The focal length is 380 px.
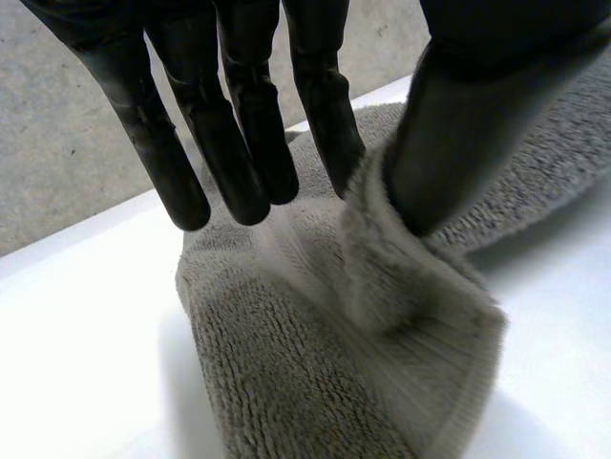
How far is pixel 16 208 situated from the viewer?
555 millimetres

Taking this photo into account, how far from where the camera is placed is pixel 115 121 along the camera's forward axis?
590mm

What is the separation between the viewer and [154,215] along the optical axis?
497 mm

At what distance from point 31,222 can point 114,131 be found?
187 mm

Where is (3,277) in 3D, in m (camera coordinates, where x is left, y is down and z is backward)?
(0.356, 0.053, -0.437)

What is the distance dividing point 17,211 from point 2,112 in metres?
0.142

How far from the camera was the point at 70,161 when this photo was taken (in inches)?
22.54

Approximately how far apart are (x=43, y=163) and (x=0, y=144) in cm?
5.4

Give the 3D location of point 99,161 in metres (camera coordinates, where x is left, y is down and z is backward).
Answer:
(0.328, -0.114, -0.592)

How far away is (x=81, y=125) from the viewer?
56.9cm

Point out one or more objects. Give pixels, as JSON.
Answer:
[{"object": "towel", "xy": [315, 383]}]

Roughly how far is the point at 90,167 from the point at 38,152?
69 mm

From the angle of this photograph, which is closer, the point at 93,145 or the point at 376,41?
the point at 93,145

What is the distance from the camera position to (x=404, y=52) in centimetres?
81.5

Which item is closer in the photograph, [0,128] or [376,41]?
[0,128]

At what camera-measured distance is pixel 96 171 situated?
0.593 m

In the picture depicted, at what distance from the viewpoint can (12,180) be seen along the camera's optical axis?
545 mm
